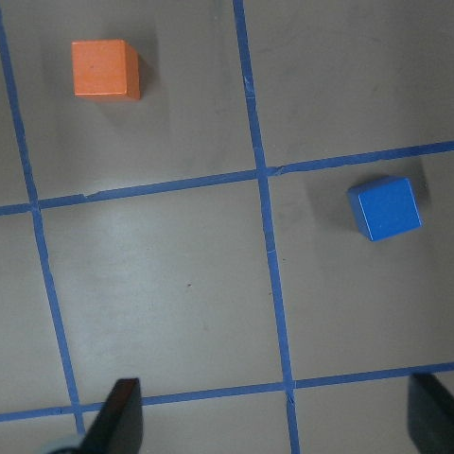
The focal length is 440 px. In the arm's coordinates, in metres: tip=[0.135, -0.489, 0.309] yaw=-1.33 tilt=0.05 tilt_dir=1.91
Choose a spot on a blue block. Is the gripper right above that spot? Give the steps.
Blue block: pixel (383, 203)
Going straight down, the gripper lands at: (265, 252)
Error right in the image ≈ 0.111 m
Error up in the image ≈ 0.053 m
Image right, in the arm's axes = (cos(yaw), sin(yaw)) = (cos(-1.33), sin(-1.33)) = (0.238, -0.971)
Image up, in the arm's axes = (-sin(yaw), cos(yaw)) = (0.971, 0.238)
Move = error right × image right + error up × image up = 0.111 × (0.238, -0.971) + 0.053 × (0.971, 0.238) = (0.078, -0.095) m
New position = tip + move = (0.135, -0.489) + (0.078, -0.095) = (0.213, -0.584) m
Distance to move = √(0.078² + (-0.095)²) = 0.123 m
Lined up (within 0.02 m)? 0.123 ≥ 0.02, so no
